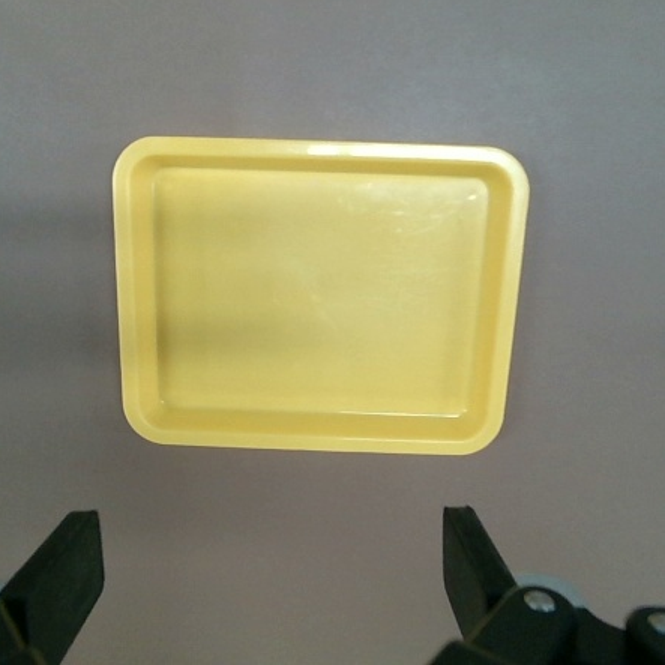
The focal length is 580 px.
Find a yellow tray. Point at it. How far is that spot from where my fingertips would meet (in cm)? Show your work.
Where the fingertips would meet: at (272, 518), depth ~ 16.4 cm
Yellow tray: at (318, 290), depth ~ 50.9 cm
Ahead = object depth - fingertip depth = 50.9 - 16.4 = 34.5 cm
Right of the fingertips ~ 1.8 cm
Down from the fingertips ~ -7.4 cm
Straight-line distance = sqrt(ahead**2 + right**2 + down**2) = sqrt(34.5**2 + 1.8**2 + (-7.4)**2) = 35.3 cm
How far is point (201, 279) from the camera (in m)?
0.51
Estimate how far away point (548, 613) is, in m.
0.10
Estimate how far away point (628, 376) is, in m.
0.52
